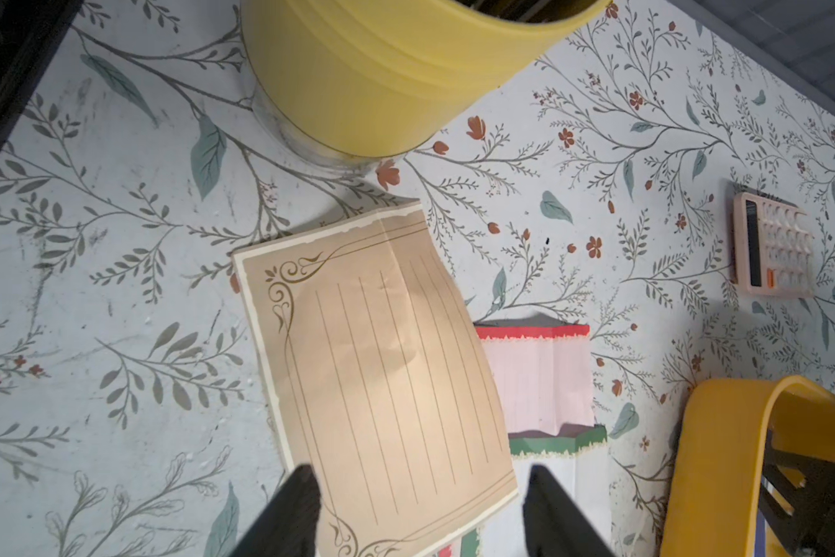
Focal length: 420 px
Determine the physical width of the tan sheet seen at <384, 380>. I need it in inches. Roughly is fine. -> Roughly 5 inches.
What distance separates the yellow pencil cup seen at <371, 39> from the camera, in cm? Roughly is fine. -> Roughly 11 centimeters.
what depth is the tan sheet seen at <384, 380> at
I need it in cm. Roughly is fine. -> Somewhere near 23 centimeters.
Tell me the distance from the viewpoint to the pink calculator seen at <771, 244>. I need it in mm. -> Its depth is about 388 millimeters.
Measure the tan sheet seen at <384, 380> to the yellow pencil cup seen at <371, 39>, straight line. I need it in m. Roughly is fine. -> Around 0.17 meters, point to point.
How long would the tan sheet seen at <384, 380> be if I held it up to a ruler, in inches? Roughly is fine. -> 7 inches or so.
